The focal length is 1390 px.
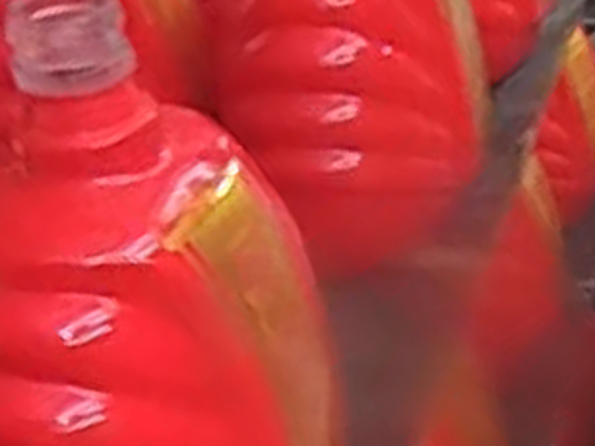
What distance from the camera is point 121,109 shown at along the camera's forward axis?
32.9 centimetres

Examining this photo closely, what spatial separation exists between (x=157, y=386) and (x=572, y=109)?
0.518 metres

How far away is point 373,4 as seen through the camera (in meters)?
0.491

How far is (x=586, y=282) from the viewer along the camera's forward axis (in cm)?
80.1

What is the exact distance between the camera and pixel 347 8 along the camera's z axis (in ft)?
1.582

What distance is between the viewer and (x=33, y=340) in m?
0.324

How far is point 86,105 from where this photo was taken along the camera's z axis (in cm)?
32.6

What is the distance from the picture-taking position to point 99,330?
32.5 cm

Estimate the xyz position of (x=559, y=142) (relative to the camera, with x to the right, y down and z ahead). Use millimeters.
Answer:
(151, -47, 797)

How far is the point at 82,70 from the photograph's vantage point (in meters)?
0.323

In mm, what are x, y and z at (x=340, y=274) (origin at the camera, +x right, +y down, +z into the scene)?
(16, 19, 514)

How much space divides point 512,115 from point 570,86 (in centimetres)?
19.6

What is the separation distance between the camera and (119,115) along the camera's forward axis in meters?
0.330

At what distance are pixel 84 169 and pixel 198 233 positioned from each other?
0.030 m

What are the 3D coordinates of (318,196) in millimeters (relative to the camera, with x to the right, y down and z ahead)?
(8, -9, 482)
